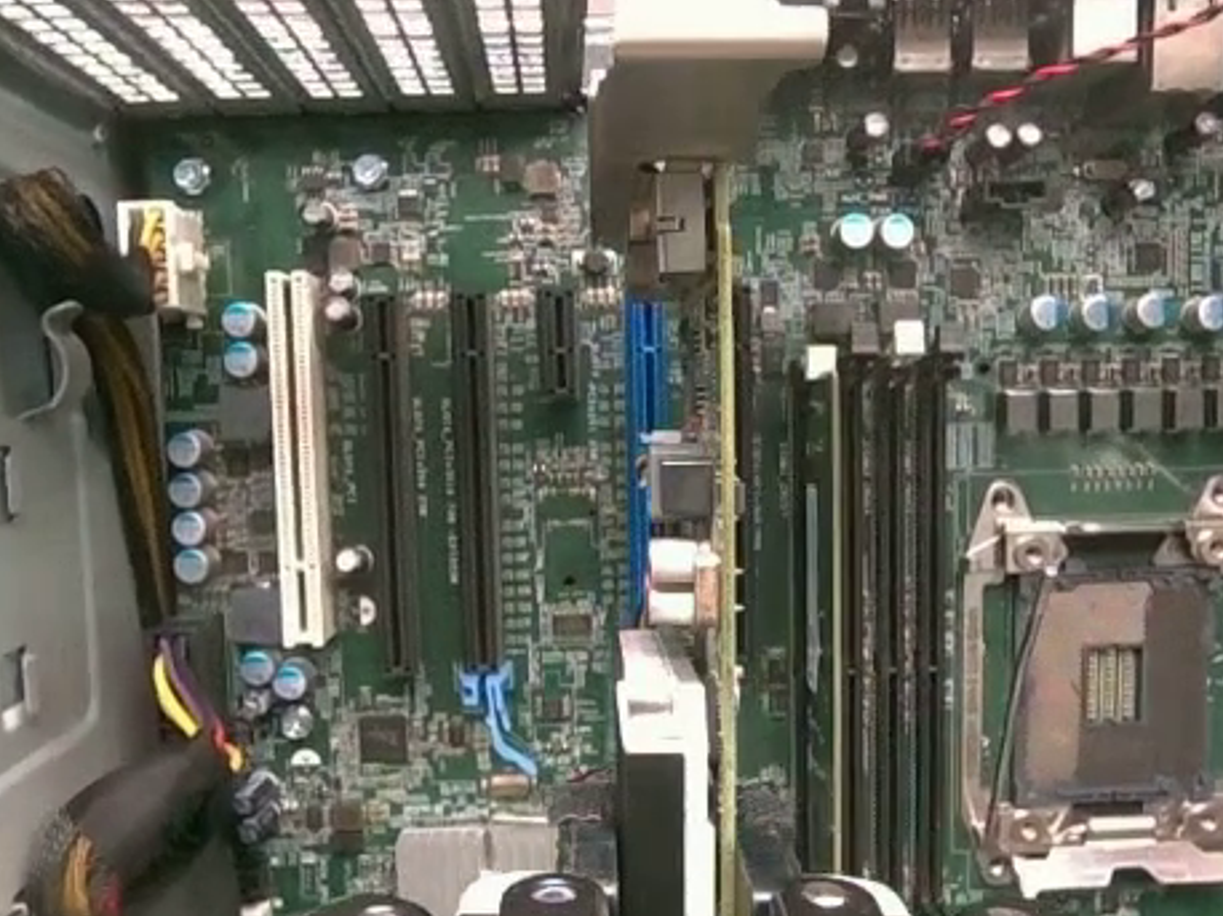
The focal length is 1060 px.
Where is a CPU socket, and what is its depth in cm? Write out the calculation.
Pixel: (1117, 773)
Endpoints: (1109, 522), (1109, 879)
Size in pixels = 879 - 522 = 357 px
Real size ≈ 8.8 cm
Distance from the camera = focal length · real size / size in pixels = 1060 · 8.8 / 357 = 26.1 cm
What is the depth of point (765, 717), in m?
0.262
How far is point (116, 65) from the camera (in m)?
0.208
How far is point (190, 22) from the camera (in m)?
0.187
